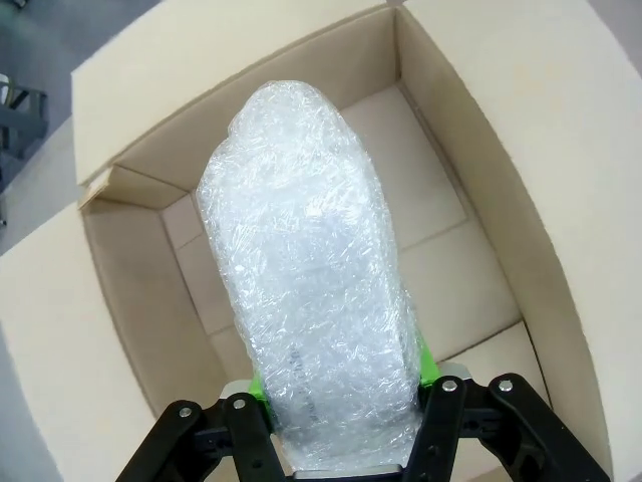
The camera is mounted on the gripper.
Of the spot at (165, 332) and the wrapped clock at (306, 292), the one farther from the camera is the spot at (165, 332).
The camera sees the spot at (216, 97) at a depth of 208 mm.
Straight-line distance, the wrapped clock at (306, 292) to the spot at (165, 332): 196 mm.
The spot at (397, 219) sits 274 mm from the camera.
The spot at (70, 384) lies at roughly 208 mm from the camera.
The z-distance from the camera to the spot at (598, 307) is 150 mm.
